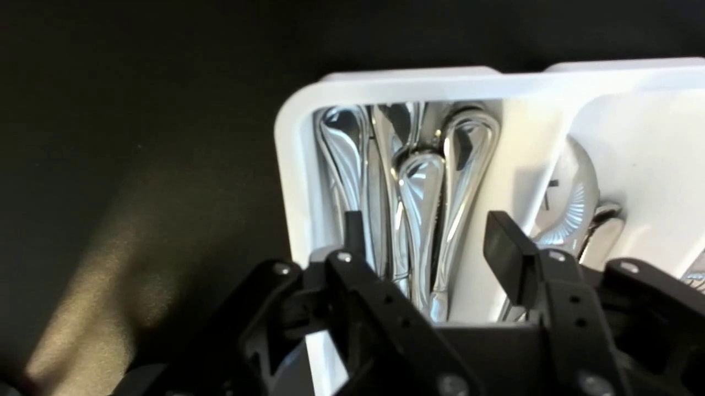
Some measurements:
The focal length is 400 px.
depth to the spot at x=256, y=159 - 18.8 cm
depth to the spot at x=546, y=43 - 16.9 cm
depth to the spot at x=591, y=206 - 21.1 cm
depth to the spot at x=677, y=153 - 19.8 cm
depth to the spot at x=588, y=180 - 20.1 cm
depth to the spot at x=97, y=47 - 15.1 cm
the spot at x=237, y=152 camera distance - 18.5 cm
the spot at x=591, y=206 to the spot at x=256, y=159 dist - 17.2 cm
